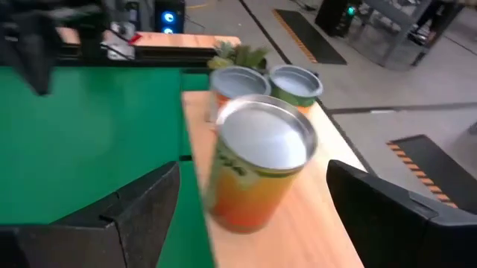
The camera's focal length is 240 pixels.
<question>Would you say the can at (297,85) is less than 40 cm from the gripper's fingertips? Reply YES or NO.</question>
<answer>YES</answer>
